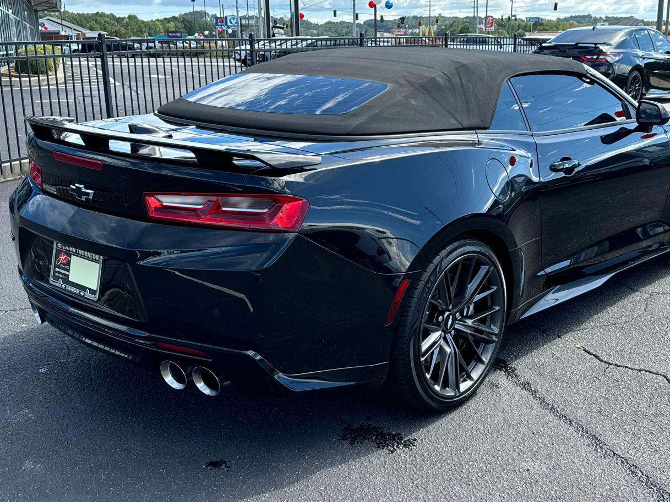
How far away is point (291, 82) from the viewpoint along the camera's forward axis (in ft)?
11.7

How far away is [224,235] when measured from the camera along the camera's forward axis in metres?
2.46

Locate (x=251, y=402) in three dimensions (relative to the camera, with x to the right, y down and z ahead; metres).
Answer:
(-0.37, 0.68, 3.26)

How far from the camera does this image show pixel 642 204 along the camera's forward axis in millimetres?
4226

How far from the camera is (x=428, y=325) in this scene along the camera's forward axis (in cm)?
296

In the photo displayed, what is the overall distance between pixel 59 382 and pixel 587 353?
263cm

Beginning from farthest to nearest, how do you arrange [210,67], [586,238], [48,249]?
[210,67]
[586,238]
[48,249]

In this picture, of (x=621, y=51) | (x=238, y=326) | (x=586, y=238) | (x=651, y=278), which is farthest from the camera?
(x=621, y=51)

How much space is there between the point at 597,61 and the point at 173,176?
1254cm

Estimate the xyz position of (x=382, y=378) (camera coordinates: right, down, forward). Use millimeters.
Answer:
(189, 501, 2819)

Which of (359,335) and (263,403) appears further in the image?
(263,403)

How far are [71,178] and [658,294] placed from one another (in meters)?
3.59

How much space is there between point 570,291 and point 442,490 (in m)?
1.61

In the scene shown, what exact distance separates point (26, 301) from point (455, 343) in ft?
9.14

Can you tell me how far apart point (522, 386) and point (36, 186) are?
7.78 ft

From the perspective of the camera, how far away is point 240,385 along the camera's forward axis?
259cm

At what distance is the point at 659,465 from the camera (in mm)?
2704

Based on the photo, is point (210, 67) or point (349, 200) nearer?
point (349, 200)

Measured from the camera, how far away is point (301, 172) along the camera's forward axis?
98.9 inches

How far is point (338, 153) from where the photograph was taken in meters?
2.71

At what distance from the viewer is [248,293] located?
96.1 inches

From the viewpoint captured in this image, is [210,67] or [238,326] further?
[210,67]

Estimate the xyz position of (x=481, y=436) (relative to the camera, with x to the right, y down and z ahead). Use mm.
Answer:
(608, 768, 2949)
